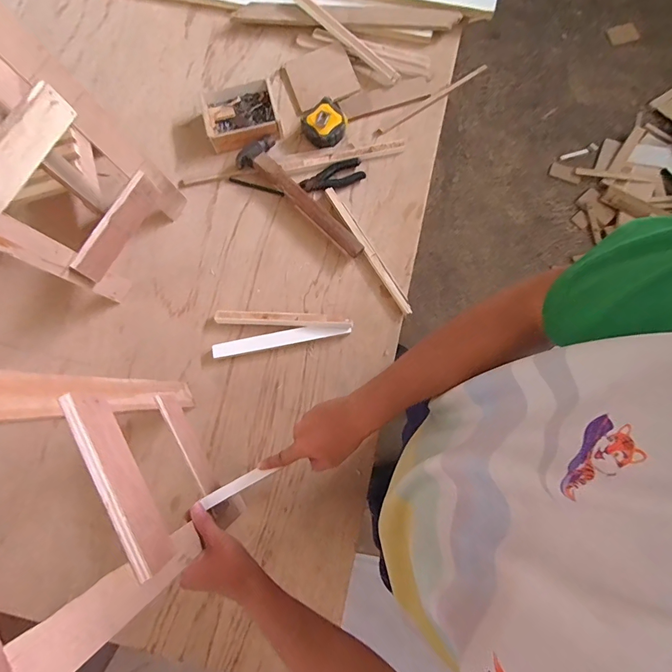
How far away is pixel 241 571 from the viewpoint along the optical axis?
458 millimetres

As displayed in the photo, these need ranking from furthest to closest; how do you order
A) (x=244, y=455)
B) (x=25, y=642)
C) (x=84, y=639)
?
(x=244, y=455) → (x=84, y=639) → (x=25, y=642)

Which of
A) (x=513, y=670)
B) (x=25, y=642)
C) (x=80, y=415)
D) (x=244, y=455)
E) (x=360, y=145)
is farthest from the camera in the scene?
(x=360, y=145)

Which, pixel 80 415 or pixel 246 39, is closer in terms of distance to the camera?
pixel 80 415

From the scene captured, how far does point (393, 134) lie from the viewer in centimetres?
78.8

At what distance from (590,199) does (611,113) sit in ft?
1.30

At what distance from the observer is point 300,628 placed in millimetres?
435

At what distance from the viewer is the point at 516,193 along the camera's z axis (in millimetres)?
1536

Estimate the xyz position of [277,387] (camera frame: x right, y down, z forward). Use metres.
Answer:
(-0.104, 0.092, 0.694)

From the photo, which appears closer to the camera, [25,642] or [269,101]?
[25,642]

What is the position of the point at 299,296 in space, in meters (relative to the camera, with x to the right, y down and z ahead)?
(-0.069, -0.075, 0.730)

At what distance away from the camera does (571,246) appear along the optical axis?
1.49 m

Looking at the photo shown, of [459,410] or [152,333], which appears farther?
[152,333]

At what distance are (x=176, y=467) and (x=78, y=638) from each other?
408 millimetres

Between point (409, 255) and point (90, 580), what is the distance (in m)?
0.78

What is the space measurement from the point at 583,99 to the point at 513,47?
35.3 cm

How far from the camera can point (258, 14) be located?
827mm

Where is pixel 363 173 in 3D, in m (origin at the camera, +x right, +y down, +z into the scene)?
(0.054, -0.315, 0.757)

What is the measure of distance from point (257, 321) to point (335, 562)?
43.0 cm

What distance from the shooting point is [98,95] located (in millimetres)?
817

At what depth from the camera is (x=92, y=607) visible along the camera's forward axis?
1.037 feet

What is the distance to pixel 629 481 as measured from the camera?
0.19 metres

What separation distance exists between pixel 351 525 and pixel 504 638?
47.3 cm
